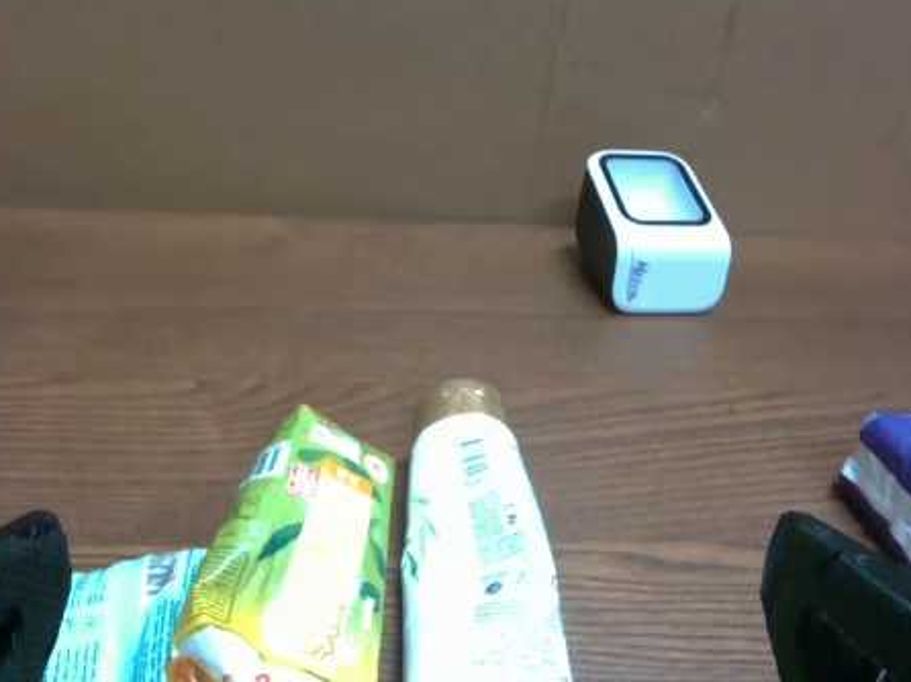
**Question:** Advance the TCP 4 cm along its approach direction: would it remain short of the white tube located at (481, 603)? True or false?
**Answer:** true

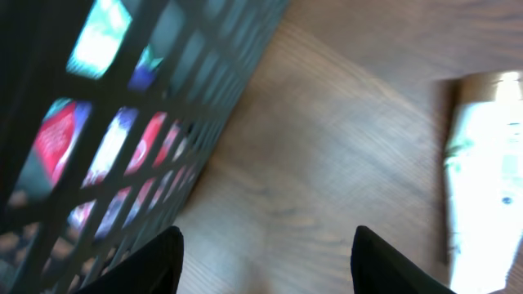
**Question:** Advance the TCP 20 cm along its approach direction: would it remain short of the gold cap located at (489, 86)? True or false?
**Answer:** false

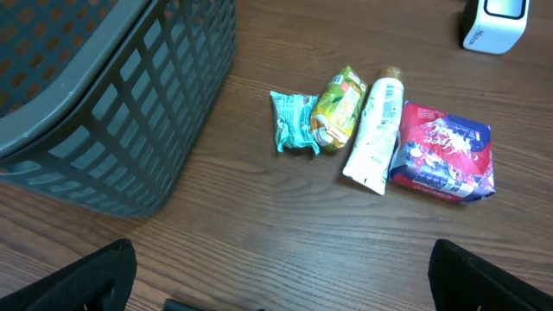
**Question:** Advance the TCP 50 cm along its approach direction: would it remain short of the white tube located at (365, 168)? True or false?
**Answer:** false

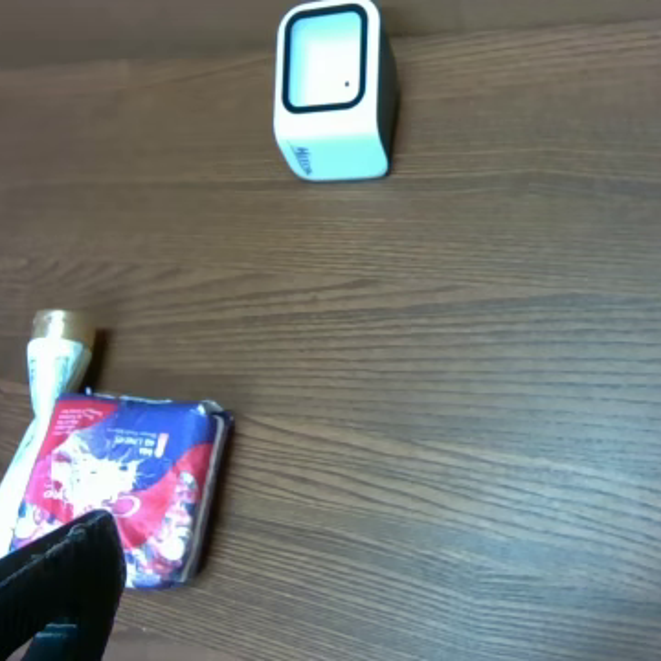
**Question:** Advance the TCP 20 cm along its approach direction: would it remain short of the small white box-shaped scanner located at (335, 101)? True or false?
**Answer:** true

